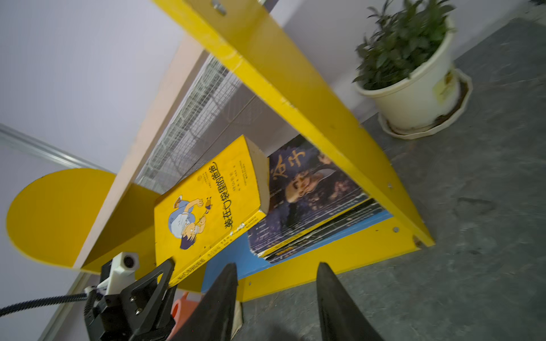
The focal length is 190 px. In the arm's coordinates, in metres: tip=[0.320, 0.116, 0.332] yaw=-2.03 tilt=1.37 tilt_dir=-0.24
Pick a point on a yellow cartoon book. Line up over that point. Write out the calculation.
Yellow cartoon book: at (217, 203)
Going straight down, the gripper lands at: (458, 335)
Offset right in the image ≈ -0.158 m
Offset up in the image ≈ 0.139 m
Image right, in the arm's axes = (cos(yaw), sin(yaw)) = (cos(-2.03), sin(-2.03)) = (-0.443, -0.896)
Image up, in the arm's axes = (-sin(yaw), cos(yaw)) = (0.896, -0.443)
Move = offset right * image right + offset up * image up = -0.158 * (-0.443, -0.896) + 0.139 * (0.896, -0.443) = (0.195, 0.080) m
Goal = tip + move = (0.320, 0.116) + (0.195, 0.080) = (0.515, 0.196) m
Distance to move = sqrt(0.195^2 + 0.080^2) = 0.211 m
Already lined up (within 0.02 m)? 0.211 >= 0.02, so no
